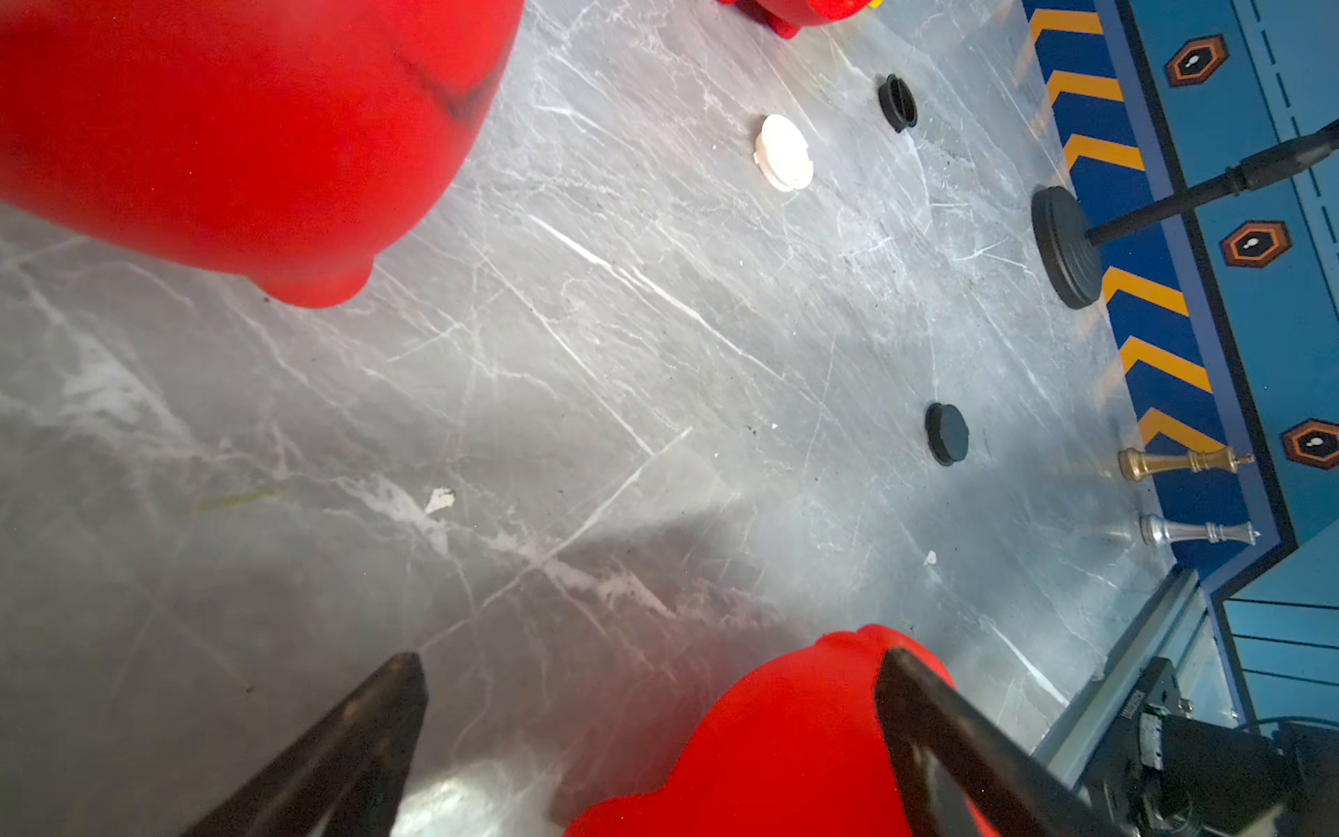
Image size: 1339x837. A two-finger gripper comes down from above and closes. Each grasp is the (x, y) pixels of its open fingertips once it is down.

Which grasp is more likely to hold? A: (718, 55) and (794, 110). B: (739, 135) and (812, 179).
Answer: B

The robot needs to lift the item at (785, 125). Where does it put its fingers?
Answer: [[747, 107], [808, 211]]

